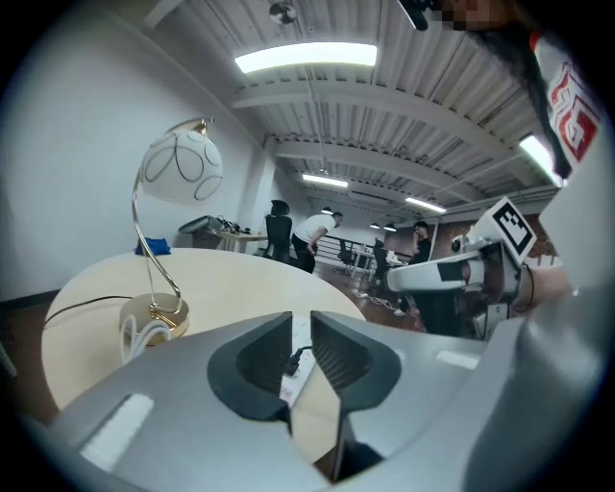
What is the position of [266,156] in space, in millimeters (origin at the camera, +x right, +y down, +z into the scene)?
(-760, -1760, 2609)

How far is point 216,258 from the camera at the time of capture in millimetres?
646

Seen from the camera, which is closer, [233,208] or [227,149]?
[227,149]

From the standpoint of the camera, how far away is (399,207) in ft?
13.622

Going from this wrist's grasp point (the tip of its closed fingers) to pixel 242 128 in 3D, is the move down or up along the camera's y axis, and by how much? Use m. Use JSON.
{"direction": "up", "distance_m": 1.964}

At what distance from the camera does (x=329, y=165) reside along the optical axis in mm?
3506

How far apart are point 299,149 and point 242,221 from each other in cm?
188.2

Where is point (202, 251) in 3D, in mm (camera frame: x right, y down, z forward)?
(-554, 40, 694)

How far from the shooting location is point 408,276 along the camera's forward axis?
0.122 meters

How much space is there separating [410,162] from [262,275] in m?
3.403

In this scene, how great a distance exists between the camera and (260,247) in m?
3.322

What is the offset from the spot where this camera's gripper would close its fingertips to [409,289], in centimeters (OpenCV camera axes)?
(9.2, -1.0, 0.7)

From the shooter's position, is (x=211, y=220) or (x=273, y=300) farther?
(x=211, y=220)

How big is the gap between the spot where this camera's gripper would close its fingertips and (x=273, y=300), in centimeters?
34.3

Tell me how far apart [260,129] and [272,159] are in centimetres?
65.6

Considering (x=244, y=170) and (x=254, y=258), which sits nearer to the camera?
(x=254, y=258)

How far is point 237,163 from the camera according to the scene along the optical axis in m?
2.149

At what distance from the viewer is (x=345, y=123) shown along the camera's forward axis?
1945 millimetres

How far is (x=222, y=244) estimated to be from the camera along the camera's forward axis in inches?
91.19

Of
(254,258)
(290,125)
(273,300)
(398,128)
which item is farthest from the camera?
(290,125)

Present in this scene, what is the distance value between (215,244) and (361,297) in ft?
9.093

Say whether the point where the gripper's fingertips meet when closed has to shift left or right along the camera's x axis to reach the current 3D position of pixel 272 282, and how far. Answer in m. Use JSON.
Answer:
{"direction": "left", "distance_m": 0.134}

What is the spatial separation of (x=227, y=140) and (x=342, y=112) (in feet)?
5.836

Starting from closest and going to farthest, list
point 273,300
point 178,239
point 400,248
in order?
point 273,300 < point 178,239 < point 400,248

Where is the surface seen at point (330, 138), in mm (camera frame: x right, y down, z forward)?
(494, -2051, 2457)

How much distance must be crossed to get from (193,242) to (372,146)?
3437 mm

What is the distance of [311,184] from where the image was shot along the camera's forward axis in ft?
14.570
